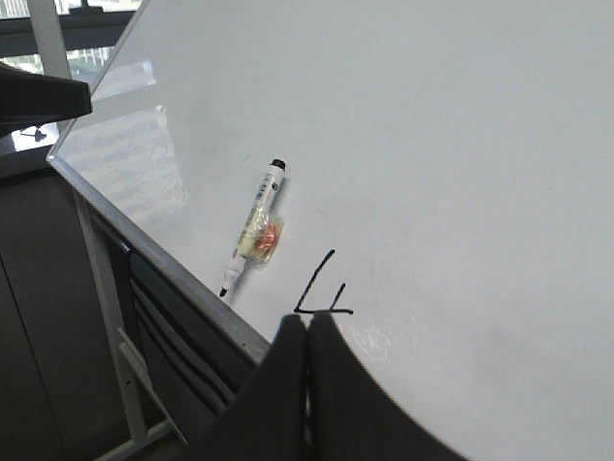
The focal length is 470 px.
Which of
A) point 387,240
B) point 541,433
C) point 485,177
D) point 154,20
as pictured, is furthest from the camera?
point 154,20

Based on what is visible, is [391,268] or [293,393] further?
[391,268]

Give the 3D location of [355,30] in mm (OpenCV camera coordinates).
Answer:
(45, -184, 436)

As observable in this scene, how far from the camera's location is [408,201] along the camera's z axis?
1.145 ft

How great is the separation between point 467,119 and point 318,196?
0.437 ft

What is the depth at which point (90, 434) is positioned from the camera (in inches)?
45.86

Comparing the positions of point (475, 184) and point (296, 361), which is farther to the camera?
point (475, 184)

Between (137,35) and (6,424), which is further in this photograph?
(6,424)

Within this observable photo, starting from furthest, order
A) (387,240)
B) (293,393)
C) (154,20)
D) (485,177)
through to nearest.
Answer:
(154,20) > (387,240) > (485,177) > (293,393)

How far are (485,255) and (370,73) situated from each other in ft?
0.64

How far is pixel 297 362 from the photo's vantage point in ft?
0.29

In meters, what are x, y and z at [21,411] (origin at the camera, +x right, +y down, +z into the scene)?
(-0.616, 0.391, 1.046)

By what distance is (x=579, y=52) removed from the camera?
0.993ft

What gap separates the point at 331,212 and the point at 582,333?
19.8 cm

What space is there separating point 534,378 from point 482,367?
0.03m

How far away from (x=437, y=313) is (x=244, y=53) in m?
0.37

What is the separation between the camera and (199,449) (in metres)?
0.06

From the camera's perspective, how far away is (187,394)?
670mm

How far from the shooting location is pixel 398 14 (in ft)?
1.34

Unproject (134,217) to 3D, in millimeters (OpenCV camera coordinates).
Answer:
(-207, -15, 572)

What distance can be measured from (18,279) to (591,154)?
0.96 meters

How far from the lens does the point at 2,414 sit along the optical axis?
102.0 cm

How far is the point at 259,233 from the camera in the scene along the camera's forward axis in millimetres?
408
